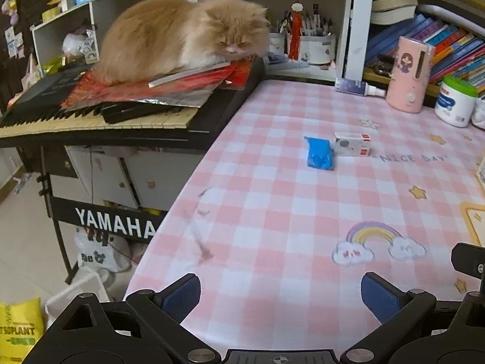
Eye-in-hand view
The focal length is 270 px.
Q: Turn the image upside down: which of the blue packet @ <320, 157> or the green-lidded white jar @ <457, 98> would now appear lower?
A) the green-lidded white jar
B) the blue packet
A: A
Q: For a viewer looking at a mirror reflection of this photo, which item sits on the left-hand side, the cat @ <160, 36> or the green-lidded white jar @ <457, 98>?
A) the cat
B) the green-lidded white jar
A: B
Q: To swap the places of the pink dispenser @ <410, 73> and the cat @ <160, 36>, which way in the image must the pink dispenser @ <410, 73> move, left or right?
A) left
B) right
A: A
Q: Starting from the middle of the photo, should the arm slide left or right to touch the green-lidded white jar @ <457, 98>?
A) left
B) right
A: B
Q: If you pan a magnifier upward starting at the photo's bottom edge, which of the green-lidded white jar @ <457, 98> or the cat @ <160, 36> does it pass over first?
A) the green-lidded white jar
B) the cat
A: A
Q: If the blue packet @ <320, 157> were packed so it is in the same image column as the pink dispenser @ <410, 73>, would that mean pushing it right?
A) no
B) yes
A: B
